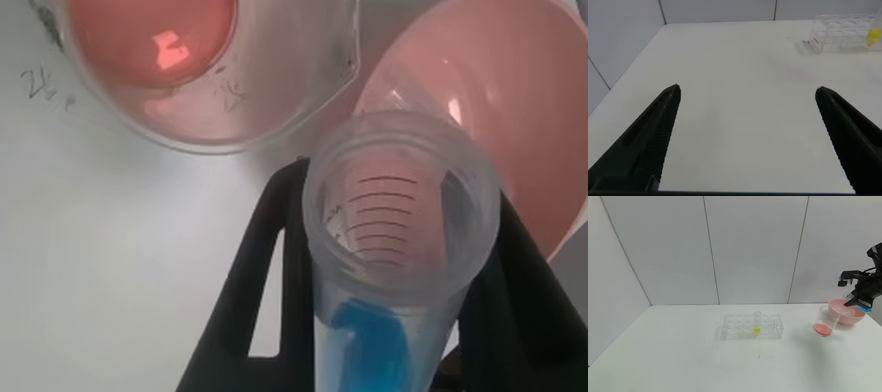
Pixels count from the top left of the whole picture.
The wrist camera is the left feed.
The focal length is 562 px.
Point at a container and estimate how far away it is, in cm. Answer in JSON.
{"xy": [197, 11], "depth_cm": 23.7}
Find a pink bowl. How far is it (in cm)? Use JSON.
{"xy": [511, 88], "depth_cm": 28.8}
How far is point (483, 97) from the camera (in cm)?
29.4
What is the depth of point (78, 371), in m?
0.27
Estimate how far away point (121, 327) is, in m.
0.27
